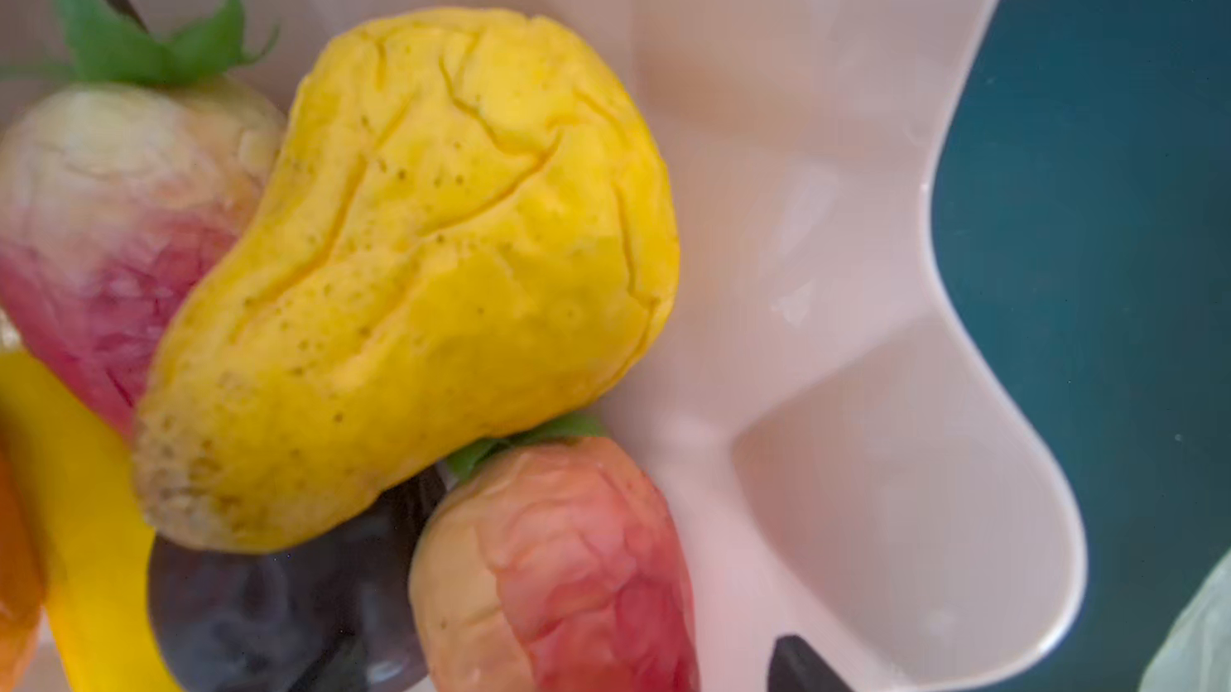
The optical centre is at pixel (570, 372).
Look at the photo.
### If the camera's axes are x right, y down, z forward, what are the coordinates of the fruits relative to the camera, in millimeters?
[-18, -11, 67]

